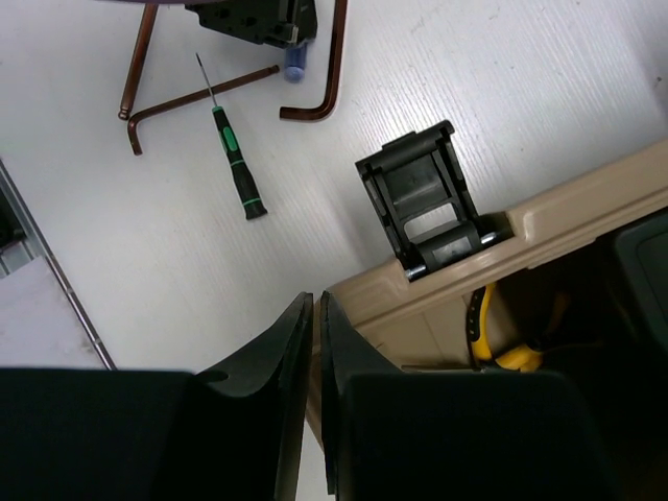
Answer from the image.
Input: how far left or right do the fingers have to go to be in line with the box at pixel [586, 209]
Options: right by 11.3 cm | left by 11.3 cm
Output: right by 11.3 cm
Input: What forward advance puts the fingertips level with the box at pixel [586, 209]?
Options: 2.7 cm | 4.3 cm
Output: 4.3 cm
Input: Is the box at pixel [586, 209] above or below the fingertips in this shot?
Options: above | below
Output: above
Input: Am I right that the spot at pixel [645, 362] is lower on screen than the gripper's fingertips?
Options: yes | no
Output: yes
